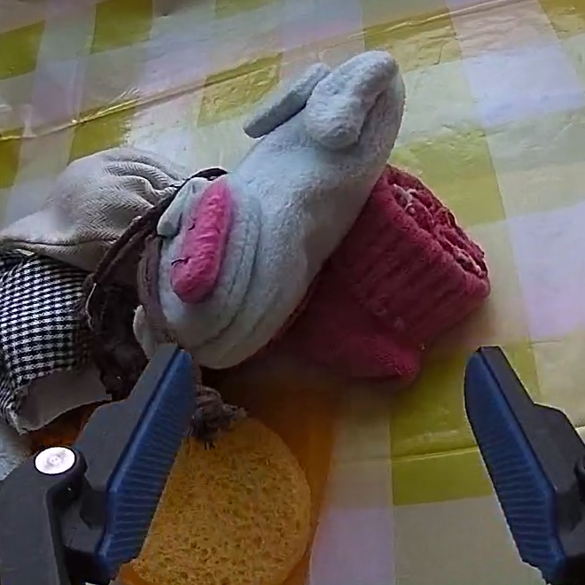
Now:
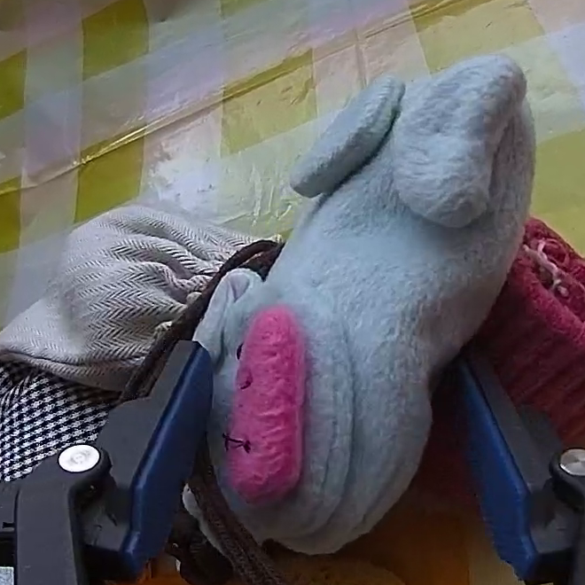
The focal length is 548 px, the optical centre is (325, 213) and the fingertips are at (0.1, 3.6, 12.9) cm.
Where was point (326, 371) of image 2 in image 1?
[243, 221]
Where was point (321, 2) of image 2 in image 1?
[295, 16]
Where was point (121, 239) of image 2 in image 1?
[113, 163]
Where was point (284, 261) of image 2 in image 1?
[229, 173]
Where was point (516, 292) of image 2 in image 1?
[375, 201]
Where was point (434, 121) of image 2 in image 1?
[335, 88]
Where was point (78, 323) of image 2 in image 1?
[74, 214]
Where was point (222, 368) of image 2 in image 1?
[177, 236]
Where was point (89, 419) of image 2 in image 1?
[67, 293]
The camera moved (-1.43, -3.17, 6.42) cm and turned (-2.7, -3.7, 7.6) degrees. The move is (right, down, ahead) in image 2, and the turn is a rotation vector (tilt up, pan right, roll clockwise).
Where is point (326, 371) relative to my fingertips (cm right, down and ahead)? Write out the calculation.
Same point in image 1: (243, 221)
Lens distortion: small
Without the rotation = (243, 221) rotated by (2.7, 3.7, -7.6) degrees = (279, 204)
Shift in y = 204 - 371 = -167 px
Pixels from centre = 204 - 213 = -9 px
Depth = (focal length * move down - pixels from centre * move ahead) / shift = (548 * (-3.17) - (-9) * 6.42) / (-167) = (-1737.16 - (-57.78)) / (-167) = -1679.38 / (-167) = 10.1 cm
Right of the camera = (x - centre x) * depth / focal length = (326 - 325) * 10.1 / 548 = 0.0 cm
Down from the camera = (y - centre y) * depth / focal length = (371 - 213) * 10.1 / 548 = 2.9 cm
From the fingertips = (right, down, depth) - fingertips = (0.0, 2.9, 10.1) - (0.1, 3.6, 12.9) = (-0.1, -0.7, -2.8) cm
Between the fingers? maybe
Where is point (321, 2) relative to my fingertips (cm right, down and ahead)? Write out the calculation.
Same point in image 1: (295, 16)
Lens distortion: too large to triangulate
Depth ~ 29.7 cm
Right of the camera ~ -0.3 cm
Down from the camera ~ -12.1 cm
From the fingertips = (right, down, depth) - fingertips = (-0.3, -12.1, 29.7) - (0.1, 3.6, 12.9) = (-0.4, -15.7, 16.8) cm
Between the fingers? no
